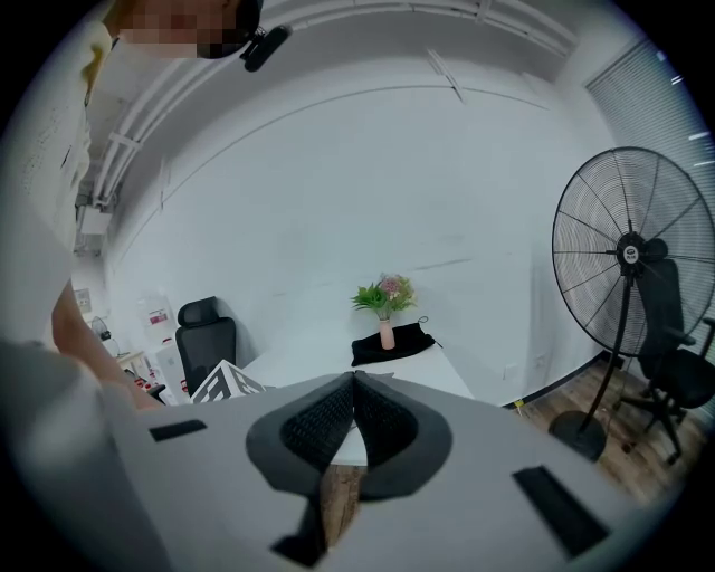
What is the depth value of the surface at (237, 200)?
approx. 31.4in

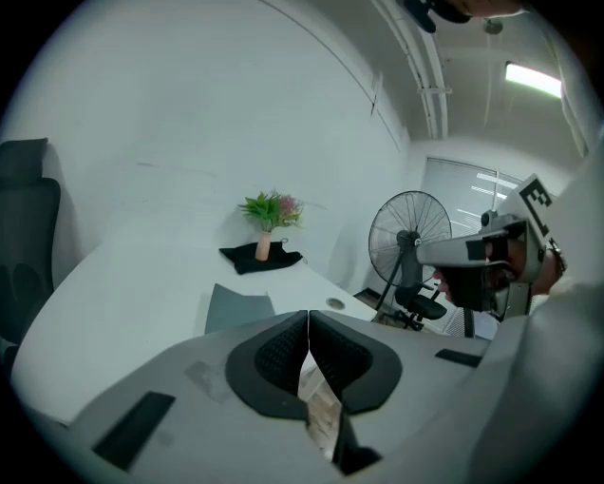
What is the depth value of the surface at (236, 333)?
approx. 2.7in

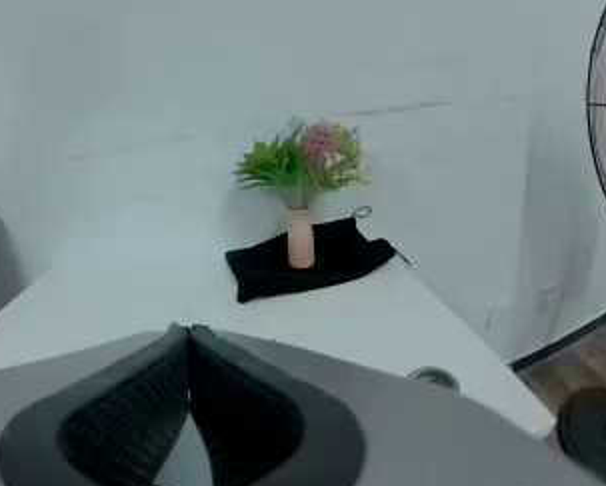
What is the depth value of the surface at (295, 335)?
approx. 19.0in

